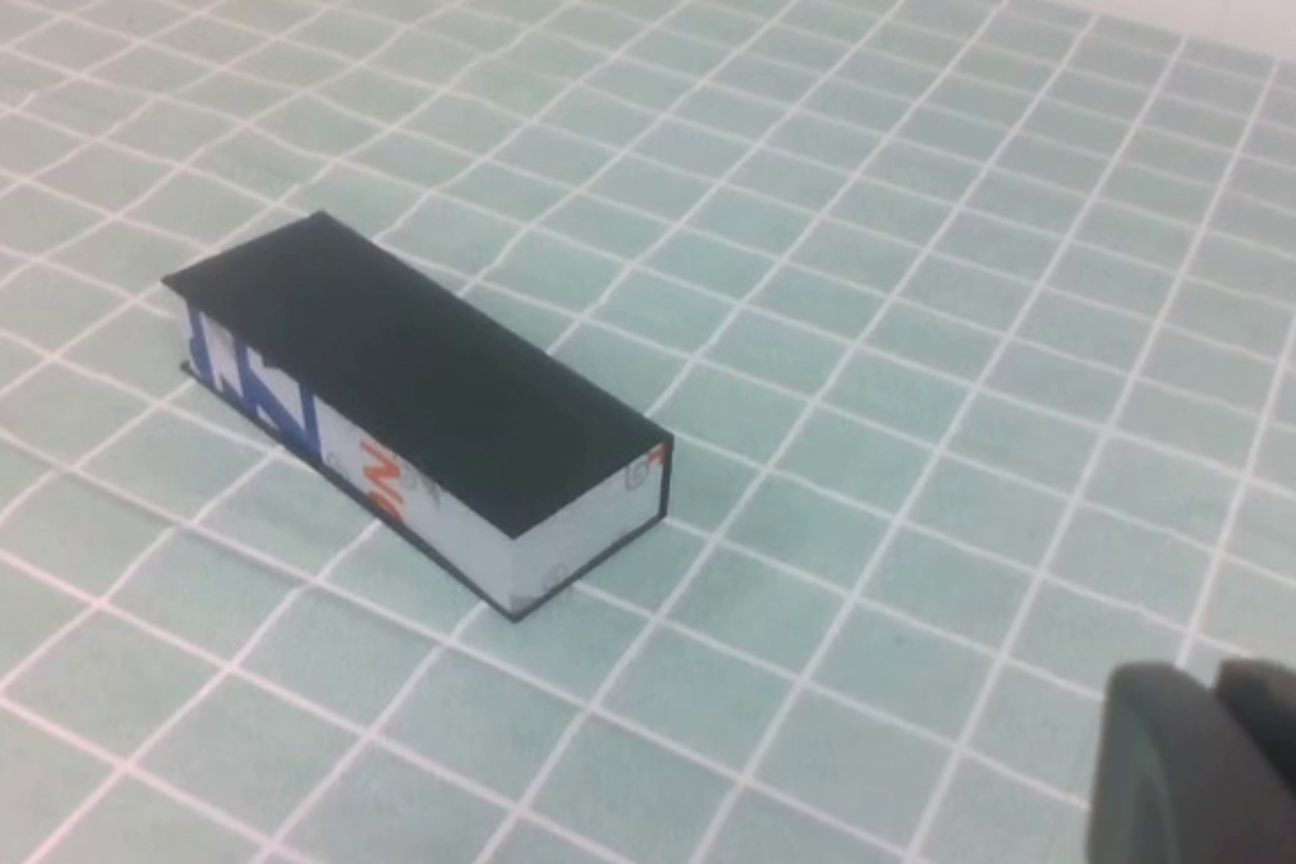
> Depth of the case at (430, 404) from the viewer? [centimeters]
About 42.8 centimeters.
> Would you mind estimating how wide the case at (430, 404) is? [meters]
About 0.073 meters.
